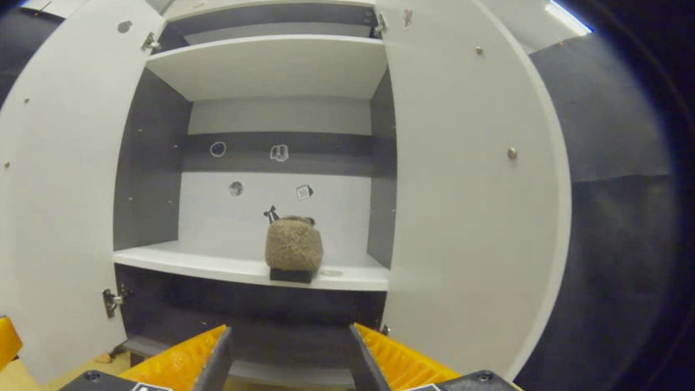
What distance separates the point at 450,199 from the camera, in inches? 9.0 inches
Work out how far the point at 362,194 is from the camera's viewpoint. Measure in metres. 0.609 metres
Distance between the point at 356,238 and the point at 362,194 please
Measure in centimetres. 11.8 centimetres
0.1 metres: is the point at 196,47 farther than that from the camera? yes
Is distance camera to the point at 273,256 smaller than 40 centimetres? yes
